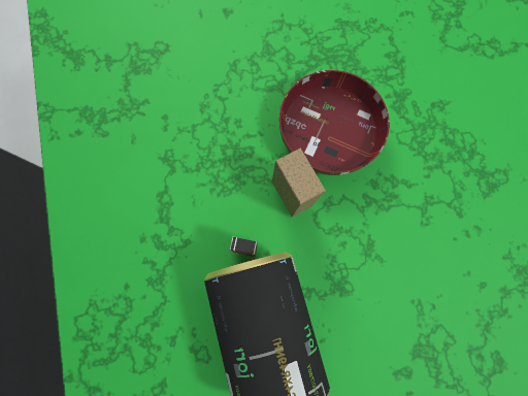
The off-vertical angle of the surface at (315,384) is 47 degrees.
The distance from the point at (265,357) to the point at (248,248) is 3 inches.
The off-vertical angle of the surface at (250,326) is 77 degrees.
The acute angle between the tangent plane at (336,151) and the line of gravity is 90 degrees.
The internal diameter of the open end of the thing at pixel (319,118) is 4 inches.
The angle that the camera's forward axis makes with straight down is 12 degrees.
